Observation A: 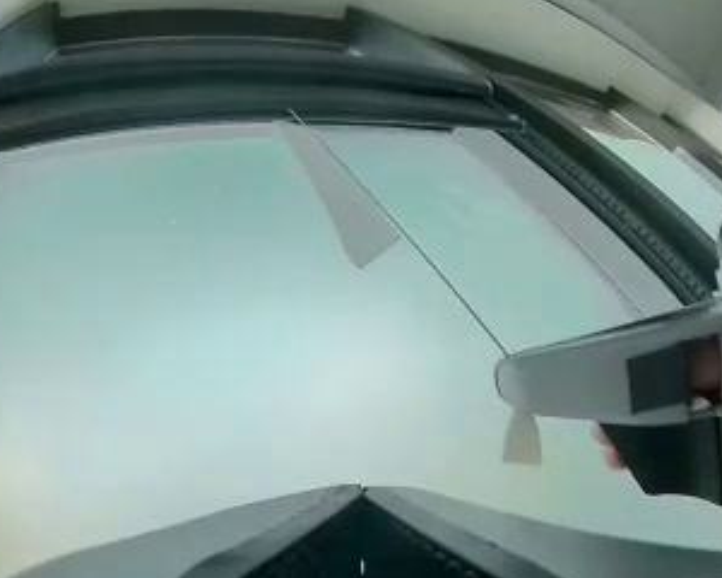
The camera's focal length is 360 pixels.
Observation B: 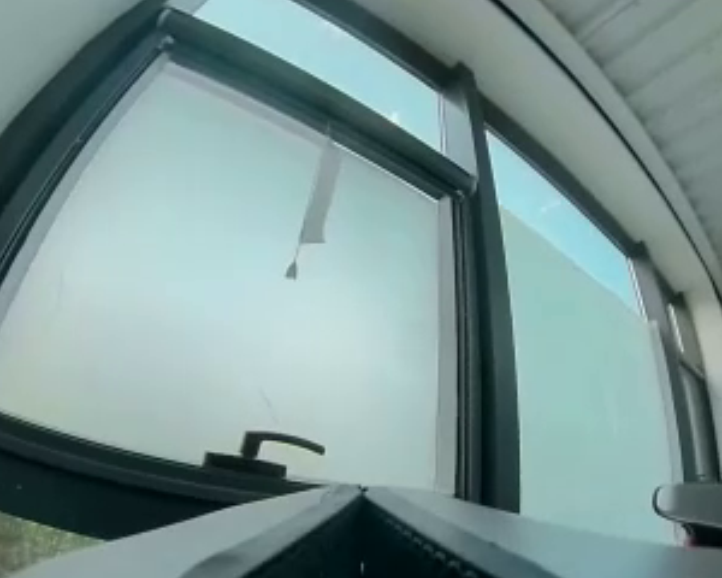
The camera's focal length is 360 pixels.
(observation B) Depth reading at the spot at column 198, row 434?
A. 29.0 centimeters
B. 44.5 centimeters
B.
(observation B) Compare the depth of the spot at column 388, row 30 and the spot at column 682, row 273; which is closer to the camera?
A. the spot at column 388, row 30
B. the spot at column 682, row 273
A.
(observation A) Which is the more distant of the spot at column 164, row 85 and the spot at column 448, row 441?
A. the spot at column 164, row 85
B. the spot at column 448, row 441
A.
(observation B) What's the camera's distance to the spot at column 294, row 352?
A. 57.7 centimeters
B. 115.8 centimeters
A.
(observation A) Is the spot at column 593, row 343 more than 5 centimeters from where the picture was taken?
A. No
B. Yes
B.
